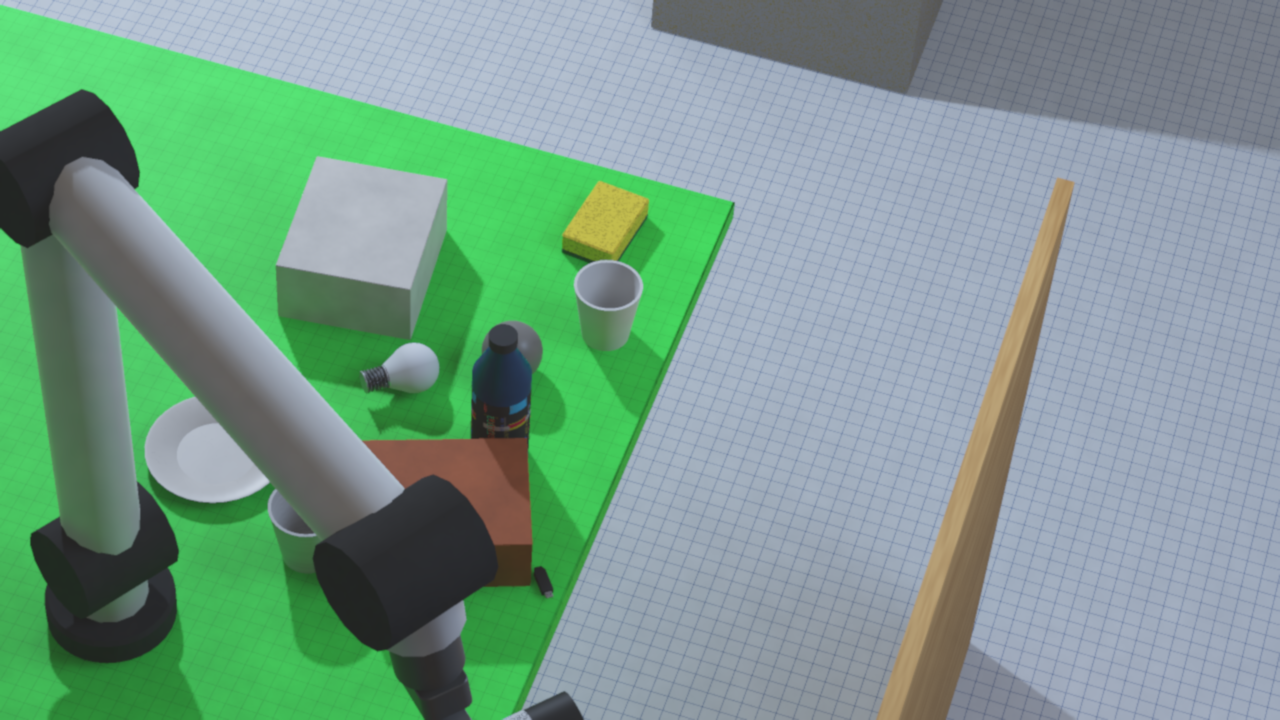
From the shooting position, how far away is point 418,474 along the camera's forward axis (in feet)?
10.409

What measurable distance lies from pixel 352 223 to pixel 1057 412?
4.232 feet

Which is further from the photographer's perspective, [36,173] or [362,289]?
[362,289]

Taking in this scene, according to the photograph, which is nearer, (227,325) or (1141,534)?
(227,325)

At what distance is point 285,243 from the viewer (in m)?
3.362

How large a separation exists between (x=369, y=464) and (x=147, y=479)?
0.841 metres

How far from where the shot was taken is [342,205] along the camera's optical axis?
3.405 m

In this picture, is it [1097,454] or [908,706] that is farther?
[1097,454]

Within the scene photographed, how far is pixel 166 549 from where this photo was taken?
3031mm

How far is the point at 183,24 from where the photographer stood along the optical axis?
4715mm

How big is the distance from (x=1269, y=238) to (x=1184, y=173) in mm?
170

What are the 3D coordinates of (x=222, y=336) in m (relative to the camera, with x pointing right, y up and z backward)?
(-0.339, 0.019, -2.514)

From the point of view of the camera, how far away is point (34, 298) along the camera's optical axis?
274.0 cm

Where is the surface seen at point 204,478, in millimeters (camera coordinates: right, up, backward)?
(-456, -124, -3238)

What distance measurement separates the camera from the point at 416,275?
3350mm

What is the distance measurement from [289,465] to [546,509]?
80.7 cm

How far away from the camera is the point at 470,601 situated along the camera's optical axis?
315.6 cm
